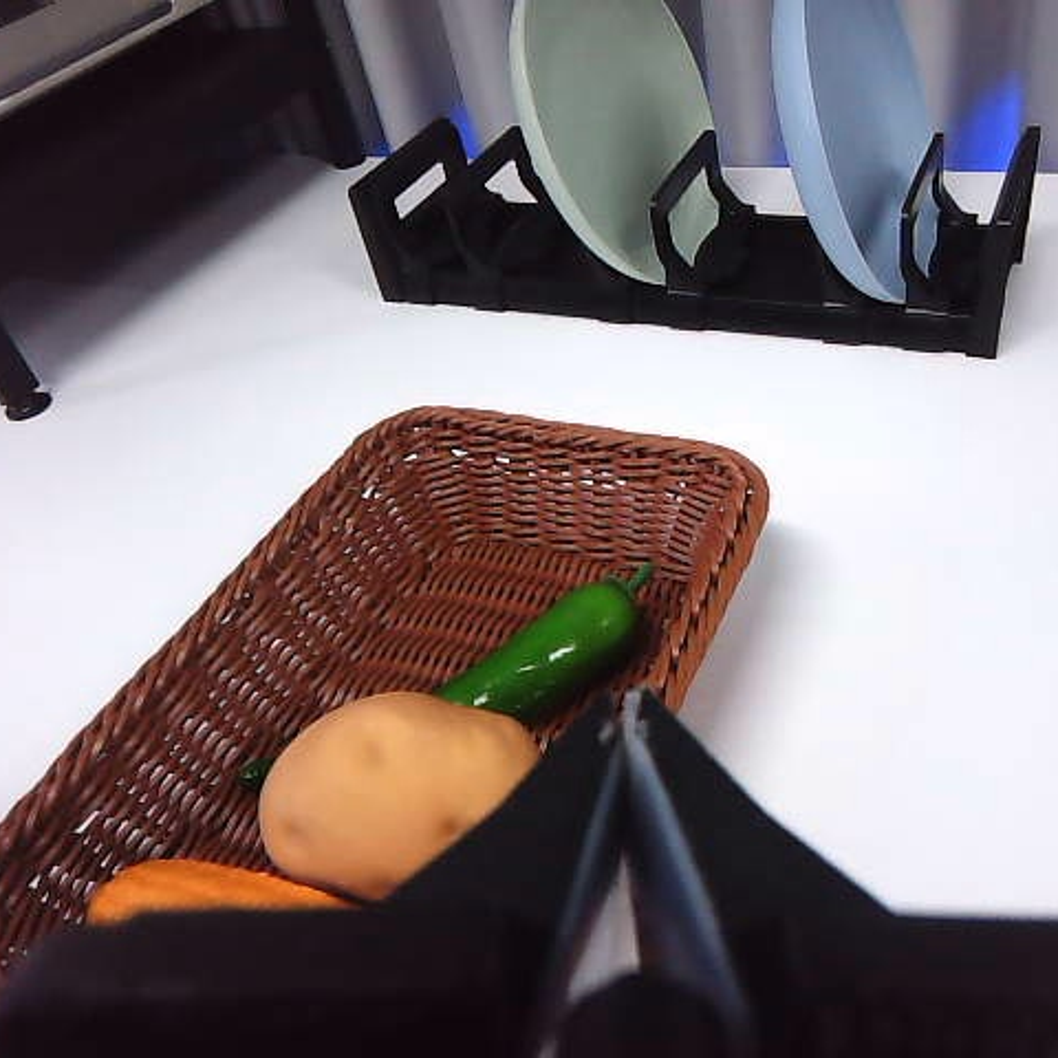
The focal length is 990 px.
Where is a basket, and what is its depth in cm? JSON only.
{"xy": [378, 521], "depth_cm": 45.3}
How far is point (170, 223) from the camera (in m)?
0.86
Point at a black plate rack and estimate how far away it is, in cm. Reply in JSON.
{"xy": [697, 243], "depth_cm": 65.0}
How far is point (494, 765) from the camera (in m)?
0.31
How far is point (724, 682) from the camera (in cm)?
41.0
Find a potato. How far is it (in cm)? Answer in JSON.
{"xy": [393, 790], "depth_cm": 30.1}
